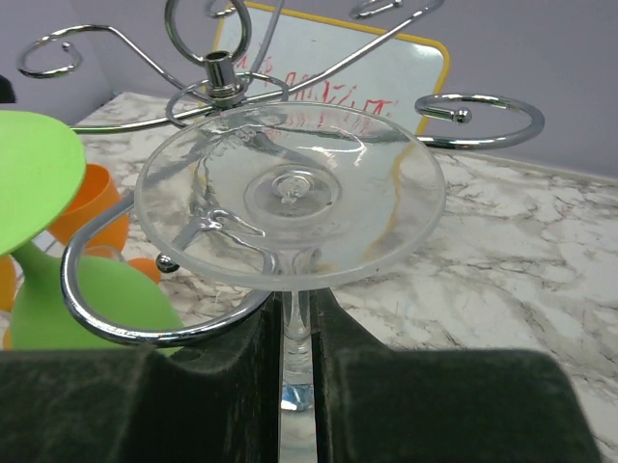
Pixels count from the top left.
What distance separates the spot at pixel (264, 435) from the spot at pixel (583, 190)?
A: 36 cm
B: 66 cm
B
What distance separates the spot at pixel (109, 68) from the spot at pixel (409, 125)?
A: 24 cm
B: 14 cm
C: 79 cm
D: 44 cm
C
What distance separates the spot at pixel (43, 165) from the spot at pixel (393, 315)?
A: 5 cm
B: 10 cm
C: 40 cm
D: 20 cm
C
